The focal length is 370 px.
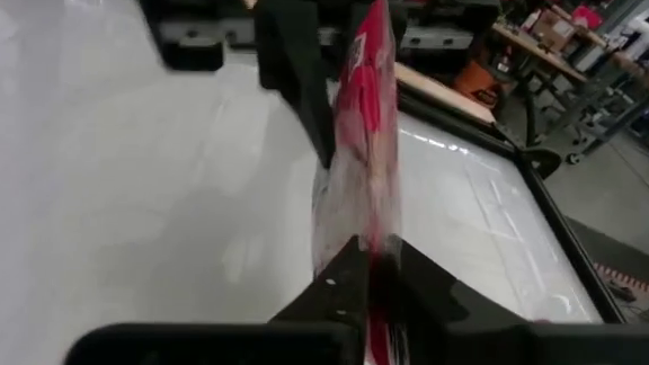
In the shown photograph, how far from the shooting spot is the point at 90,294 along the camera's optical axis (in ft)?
0.68

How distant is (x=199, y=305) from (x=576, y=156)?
4.07m

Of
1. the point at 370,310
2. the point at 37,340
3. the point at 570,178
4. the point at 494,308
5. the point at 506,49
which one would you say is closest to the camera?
the point at 494,308

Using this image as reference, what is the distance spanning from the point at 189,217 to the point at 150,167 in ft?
0.17

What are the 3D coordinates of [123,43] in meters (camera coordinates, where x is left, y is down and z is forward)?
(0.200, -0.138, 0.368)

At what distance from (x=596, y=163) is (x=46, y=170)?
4.58 metres

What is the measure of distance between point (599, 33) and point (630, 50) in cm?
71.5

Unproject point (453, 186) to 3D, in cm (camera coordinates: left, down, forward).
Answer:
(-16.8, 0.5, 46.8)

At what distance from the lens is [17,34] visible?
31.3 centimetres

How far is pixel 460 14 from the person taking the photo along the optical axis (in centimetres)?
19.2

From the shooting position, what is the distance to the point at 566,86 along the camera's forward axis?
3456 millimetres

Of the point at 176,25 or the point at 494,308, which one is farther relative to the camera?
the point at 176,25

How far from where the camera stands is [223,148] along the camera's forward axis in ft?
1.09

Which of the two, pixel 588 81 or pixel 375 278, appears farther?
pixel 588 81

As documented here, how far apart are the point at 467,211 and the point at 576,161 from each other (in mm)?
3751

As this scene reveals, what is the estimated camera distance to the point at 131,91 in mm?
327

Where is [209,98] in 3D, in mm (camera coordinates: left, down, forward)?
(115, -84, 368)

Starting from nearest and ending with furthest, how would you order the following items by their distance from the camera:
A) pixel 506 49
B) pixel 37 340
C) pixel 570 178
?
pixel 37 340 → pixel 506 49 → pixel 570 178

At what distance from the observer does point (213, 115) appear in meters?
0.35

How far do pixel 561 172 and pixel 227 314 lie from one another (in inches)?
139.69

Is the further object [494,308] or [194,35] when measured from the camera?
[194,35]

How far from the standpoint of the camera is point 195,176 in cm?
29.6

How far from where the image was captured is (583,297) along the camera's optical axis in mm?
433
